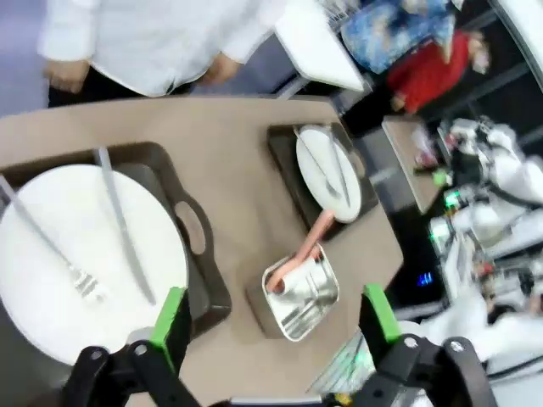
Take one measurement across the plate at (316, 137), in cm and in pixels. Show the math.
Real span ≈ 27.0 cm
Opposite edges: (305, 127), (352, 221)
Apparent span = √((352 − 305)² + (221 − 127)²) = 105 px
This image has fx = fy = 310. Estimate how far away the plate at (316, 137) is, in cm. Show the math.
Depth = focal length × real span ÷ apparent span = 310 × 27.0 ÷ 105 = 79.7 cm
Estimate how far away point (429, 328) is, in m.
0.79
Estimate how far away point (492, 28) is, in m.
2.29
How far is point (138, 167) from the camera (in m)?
0.44
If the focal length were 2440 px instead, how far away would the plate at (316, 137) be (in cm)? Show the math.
Depth = focal length × real span ÷ apparent span = 2440 × 27.0 ÷ 105 = 627.4 cm
